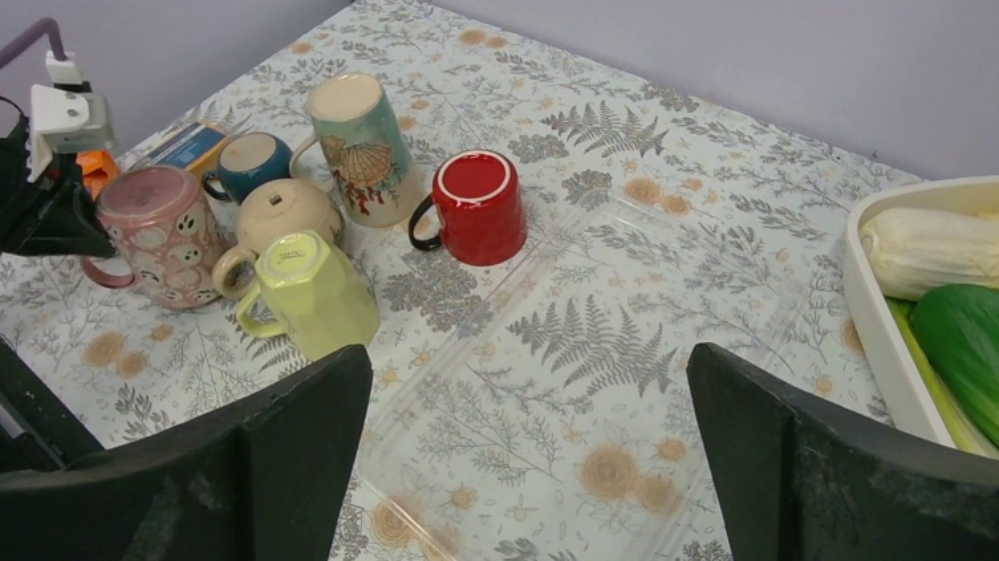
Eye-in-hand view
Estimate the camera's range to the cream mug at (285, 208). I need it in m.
0.532m.
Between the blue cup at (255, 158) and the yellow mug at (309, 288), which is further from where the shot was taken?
The blue cup.
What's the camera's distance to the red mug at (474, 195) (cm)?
53.0cm.
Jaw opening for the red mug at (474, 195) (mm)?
97mm.
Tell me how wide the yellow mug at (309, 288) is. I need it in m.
0.122m.
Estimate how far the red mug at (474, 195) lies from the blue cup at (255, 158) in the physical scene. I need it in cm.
26.7cm.
